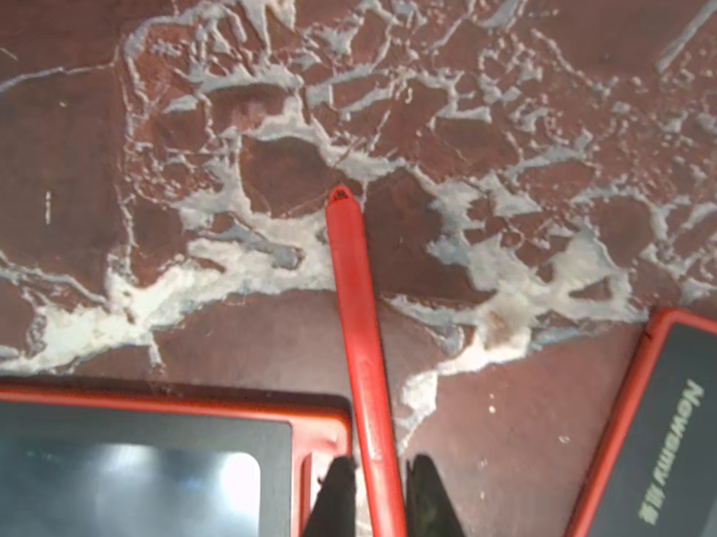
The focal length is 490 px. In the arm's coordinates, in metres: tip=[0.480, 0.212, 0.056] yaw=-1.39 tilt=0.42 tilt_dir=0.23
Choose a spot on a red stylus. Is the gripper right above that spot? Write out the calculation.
Red stylus: pixel (356, 302)
Going straight down, the gripper lands at: (384, 403)
Error right in the image ~ -0.007 m
Error up in the image ~ 0.026 m
Image right, in the arm's axes = (cos(yaw), sin(yaw)) = (cos(-1.39), sin(-1.39)) = (0.180, -0.984)
Image up, in the arm's axes = (-sin(yaw), cos(yaw)) = (0.984, 0.180)
Move = error right * image right + error up * image up = -0.007 * (0.180, -0.984) + 0.026 * (0.984, 0.180) = (0.024, 0.012) m
Target = tip + move = (0.480, 0.212) + (0.024, 0.012) = (0.504, 0.224) m
Distance to move = sqrt(0.024**2 + 0.012**2) = 0.027 m
Lined up (within 0.02 m)? 0.027 >= 0.02, so no
